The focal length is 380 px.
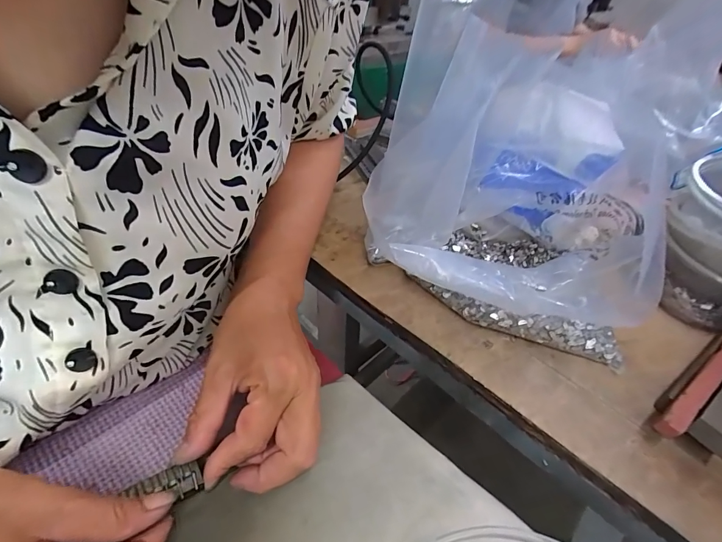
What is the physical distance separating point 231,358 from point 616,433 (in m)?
0.25

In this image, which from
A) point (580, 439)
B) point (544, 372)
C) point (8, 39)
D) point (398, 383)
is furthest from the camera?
point (398, 383)

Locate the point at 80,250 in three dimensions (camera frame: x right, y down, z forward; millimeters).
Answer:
(-119, -8, 160)

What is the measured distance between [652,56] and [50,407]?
0.51 meters

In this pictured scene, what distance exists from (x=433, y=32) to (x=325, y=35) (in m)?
0.07

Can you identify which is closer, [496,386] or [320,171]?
[496,386]

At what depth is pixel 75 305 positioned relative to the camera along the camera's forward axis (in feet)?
0.57

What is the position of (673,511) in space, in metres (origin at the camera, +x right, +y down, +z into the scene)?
(0.179, 0.138, 0.211)

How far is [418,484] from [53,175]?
0.24m

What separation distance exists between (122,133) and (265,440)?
0.535 feet

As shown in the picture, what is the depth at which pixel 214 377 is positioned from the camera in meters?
0.22

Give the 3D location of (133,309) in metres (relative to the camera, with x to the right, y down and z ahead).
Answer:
(-0.115, 0.020, 0.189)

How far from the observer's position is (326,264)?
13.23 inches

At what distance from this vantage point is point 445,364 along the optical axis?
27.7cm

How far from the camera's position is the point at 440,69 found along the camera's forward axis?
0.818 ft

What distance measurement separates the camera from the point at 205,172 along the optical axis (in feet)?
0.59

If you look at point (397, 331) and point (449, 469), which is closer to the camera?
point (449, 469)

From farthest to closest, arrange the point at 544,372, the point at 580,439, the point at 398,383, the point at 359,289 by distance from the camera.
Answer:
the point at 398,383, the point at 359,289, the point at 544,372, the point at 580,439

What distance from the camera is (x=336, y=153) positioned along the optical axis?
0.34m

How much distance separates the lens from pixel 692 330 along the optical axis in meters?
0.33

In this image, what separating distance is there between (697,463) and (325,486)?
23.6 cm

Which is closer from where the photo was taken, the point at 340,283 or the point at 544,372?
the point at 544,372

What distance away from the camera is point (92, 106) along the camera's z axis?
15.1 centimetres
